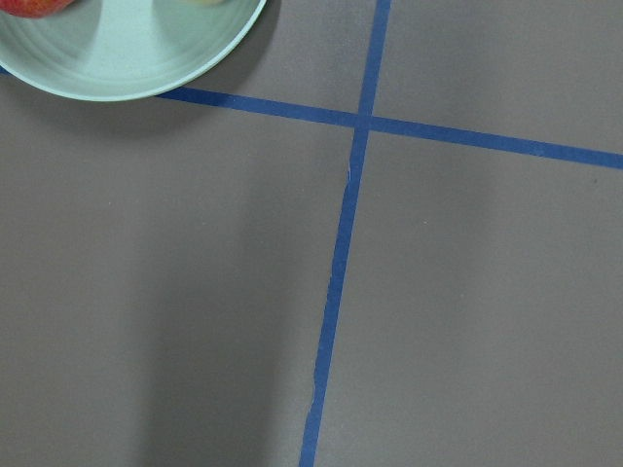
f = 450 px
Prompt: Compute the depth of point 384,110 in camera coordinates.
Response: 31.5 cm

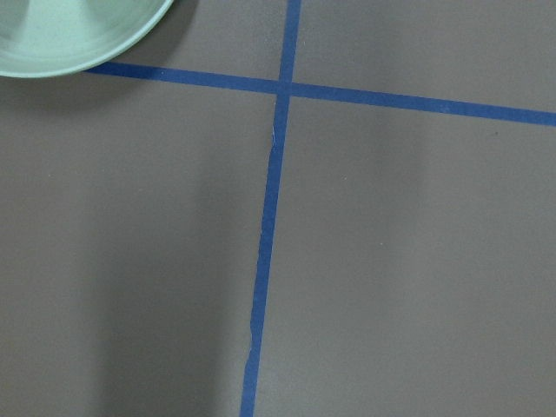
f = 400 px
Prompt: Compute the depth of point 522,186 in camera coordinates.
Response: 30.7 cm

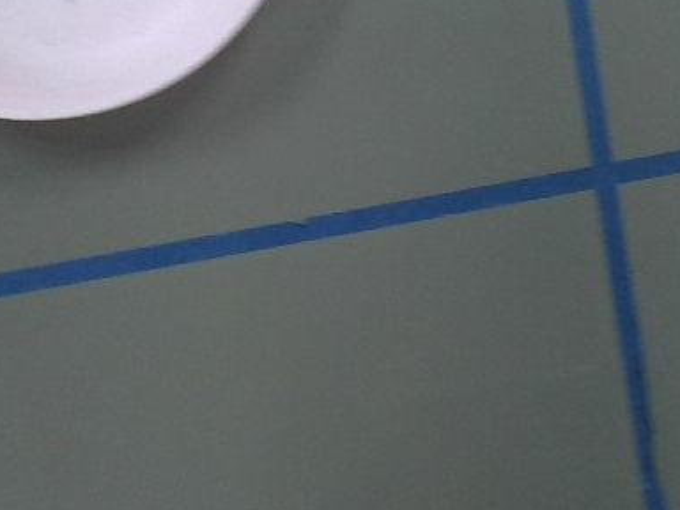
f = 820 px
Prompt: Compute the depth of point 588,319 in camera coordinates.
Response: 36.9 cm

